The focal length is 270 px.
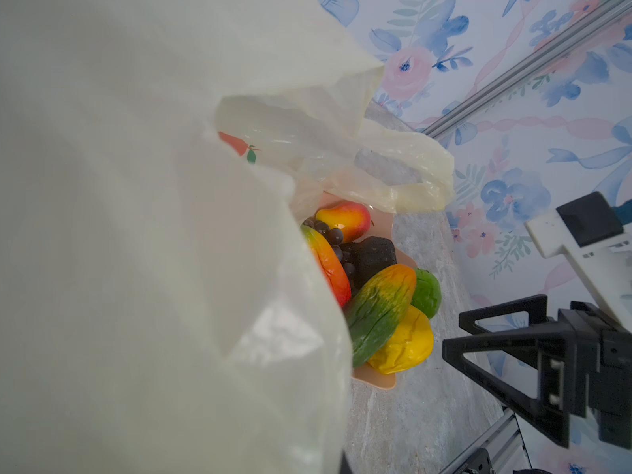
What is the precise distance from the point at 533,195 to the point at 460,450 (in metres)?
0.560

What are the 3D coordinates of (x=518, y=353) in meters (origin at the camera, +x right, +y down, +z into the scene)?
(0.158, 0.085, 0.208)

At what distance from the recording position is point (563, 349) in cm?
17.0

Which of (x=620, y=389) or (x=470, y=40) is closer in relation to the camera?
(x=620, y=389)

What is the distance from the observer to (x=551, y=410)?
168mm

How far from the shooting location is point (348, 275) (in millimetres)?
306

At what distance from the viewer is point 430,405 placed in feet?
1.433

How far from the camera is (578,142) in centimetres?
60.8

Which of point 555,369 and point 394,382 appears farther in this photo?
point 394,382

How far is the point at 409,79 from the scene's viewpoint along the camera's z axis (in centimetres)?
68.2

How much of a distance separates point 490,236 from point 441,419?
0.470 meters

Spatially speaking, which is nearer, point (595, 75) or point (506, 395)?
point (506, 395)

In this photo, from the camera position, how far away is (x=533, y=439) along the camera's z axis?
1.965 ft

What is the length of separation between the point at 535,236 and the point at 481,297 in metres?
0.587

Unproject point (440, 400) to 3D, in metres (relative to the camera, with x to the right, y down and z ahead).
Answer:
(0.217, 0.267, 0.460)

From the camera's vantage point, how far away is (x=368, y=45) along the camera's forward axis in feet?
1.930

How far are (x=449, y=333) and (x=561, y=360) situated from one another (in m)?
0.421
